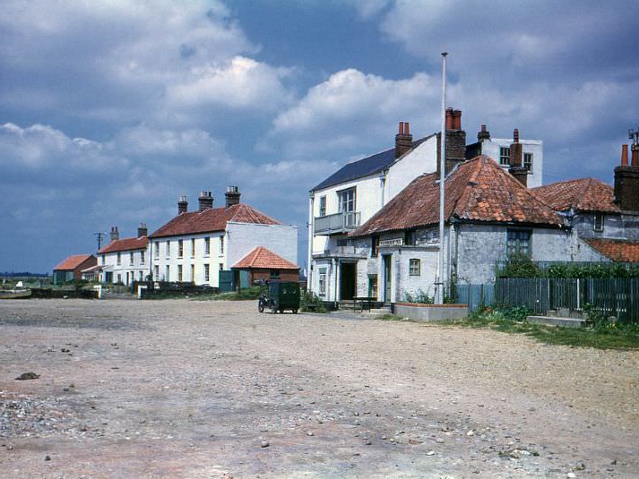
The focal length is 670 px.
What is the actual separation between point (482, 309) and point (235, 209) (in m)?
36.5

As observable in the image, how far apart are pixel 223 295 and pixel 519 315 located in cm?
2882

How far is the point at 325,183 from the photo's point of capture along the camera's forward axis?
48.0 m

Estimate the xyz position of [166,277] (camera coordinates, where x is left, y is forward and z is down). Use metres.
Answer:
(15.51, 67.82, 3.90)

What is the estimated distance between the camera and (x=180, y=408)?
8514 mm

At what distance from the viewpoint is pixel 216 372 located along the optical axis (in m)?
11.8

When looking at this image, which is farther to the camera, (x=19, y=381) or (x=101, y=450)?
(x=19, y=381)

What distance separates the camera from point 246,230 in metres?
58.4

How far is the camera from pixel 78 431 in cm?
717

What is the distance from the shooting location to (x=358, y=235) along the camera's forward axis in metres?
38.3

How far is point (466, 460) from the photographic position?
643cm

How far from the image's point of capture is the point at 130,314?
98.1 ft

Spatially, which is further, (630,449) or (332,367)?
(332,367)

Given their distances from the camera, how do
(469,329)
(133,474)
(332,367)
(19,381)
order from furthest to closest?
1. (469,329)
2. (332,367)
3. (19,381)
4. (133,474)

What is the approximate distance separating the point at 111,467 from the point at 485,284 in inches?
973

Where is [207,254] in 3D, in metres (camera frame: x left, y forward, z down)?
(10.15, 60.72, 1.38)

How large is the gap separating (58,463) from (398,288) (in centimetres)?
2511

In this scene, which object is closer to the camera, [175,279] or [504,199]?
[504,199]

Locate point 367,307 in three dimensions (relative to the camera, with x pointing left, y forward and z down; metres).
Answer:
(-2.32, 32.26, 3.27)

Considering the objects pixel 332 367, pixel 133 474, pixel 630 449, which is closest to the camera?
pixel 133 474

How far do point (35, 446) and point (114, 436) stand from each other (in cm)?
80

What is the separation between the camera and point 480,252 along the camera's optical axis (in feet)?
98.9

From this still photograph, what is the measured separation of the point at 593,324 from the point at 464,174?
14745 mm
